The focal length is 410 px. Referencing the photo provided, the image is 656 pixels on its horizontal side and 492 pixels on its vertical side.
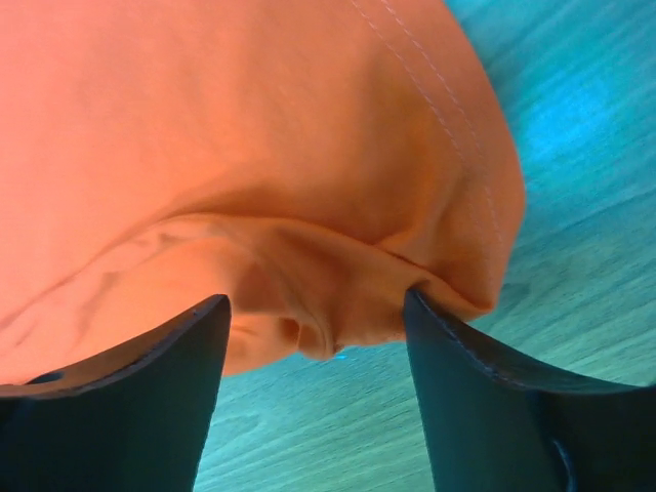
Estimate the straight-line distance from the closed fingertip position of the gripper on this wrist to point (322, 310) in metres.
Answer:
0.009

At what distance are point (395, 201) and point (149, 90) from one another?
0.09 metres

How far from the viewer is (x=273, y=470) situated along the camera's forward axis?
0.759ft

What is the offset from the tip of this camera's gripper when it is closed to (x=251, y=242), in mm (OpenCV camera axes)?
(-24, -22, 3)

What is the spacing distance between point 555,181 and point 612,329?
0.06 metres

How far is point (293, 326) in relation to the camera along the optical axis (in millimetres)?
166

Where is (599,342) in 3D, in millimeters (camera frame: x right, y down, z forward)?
(97, 34, 145)

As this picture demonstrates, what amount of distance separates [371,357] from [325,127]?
0.10 meters

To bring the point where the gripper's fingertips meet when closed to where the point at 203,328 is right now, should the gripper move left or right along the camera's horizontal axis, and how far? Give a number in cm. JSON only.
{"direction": "left", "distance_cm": 3.1}

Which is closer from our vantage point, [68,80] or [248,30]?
[248,30]

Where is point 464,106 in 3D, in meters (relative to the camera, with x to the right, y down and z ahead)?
(0.039, -0.042, 0.118)

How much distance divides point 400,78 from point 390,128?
0.01 m

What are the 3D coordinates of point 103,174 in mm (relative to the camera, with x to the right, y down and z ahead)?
(-92, -30, 162)

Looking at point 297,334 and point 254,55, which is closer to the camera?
point 254,55

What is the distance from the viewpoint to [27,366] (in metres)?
0.23

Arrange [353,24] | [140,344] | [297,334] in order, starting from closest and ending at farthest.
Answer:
[140,344]
[353,24]
[297,334]

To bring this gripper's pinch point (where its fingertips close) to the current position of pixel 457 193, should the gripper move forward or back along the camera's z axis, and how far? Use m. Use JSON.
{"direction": "back", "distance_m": 0.021}

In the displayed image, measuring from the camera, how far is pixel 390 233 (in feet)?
0.46

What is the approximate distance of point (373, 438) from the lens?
0.20 m

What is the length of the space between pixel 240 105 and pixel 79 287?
0.13m

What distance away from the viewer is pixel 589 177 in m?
0.12

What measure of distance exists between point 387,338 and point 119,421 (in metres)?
0.11

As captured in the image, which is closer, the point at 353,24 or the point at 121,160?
the point at 353,24

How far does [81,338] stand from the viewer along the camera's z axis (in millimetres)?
211

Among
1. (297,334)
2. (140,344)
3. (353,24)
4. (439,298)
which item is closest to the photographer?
(140,344)

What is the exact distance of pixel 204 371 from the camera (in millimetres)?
117

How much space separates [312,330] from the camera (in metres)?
0.16
